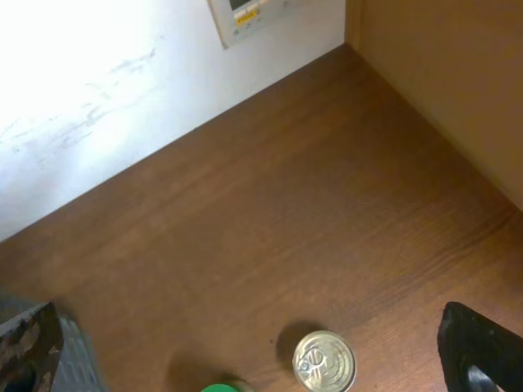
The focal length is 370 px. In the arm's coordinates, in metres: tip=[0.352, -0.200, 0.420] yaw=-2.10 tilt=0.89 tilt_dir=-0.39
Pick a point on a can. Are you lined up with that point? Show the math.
Can: at (325, 359)
Spot straight below the gripper: (306, 356)
Gap right in the image ≈ 0.023 m
Gap up in the image ≈ -0.003 m
Image right, in the arm's axes = (cos(yaw), sin(yaw)) = (cos(-2.10), sin(-2.10)) = (-0.505, -0.863)
Image up, in the arm's axes = (-sin(yaw), cos(yaw)) = (0.863, -0.505)
Move = gap right × image right + gap up × image up = 0.023 × (-0.505, -0.863) + (-0.003) × (0.863, -0.505) = (-0.014, -0.018) m
Goal = tip + move = (0.352, -0.200) + (-0.014, -0.018) = (0.338, -0.218) m
Length of the move = √((-0.014)² + (-0.018)²) = 0.023 m
Lined up (within 0.02 m)? 0.023 ≥ 0.02, so no
